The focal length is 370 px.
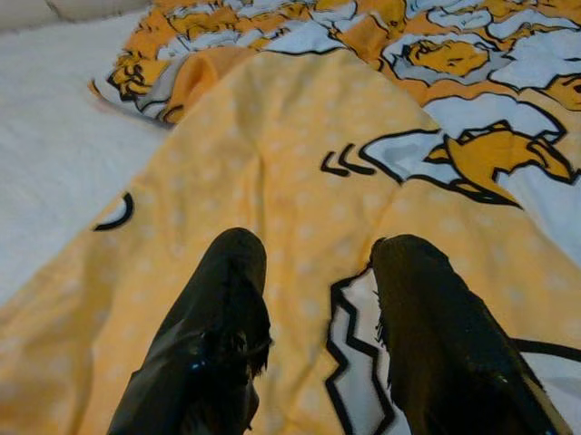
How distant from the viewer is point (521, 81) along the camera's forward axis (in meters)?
0.442

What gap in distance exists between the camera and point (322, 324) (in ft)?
0.704

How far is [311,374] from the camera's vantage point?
0.201 meters

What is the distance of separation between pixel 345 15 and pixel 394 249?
780mm

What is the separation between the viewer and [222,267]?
0.255ft

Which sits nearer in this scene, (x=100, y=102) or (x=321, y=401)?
(x=321, y=401)

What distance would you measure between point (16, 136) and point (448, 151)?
1.866 ft

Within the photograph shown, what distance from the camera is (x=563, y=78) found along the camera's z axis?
0.435 metres

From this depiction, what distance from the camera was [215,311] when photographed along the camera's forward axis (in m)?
0.066

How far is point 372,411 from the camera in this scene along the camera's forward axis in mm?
186

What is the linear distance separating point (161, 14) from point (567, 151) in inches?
36.33

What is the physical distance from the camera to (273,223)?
26.8 centimetres

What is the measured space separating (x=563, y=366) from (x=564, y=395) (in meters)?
0.012

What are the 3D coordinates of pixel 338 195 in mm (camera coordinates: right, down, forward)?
(32, -11, 252)

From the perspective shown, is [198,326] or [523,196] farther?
[523,196]

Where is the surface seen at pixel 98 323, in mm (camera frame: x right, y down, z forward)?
(-124, 72, 235)

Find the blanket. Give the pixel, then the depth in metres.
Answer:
(300, 180), 0.270 metres

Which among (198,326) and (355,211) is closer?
(198,326)
